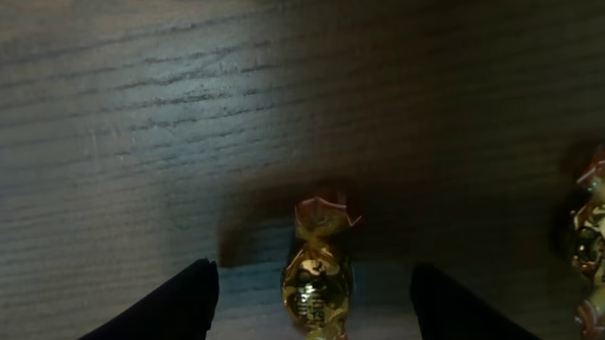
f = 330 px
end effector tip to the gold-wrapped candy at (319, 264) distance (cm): 1.0
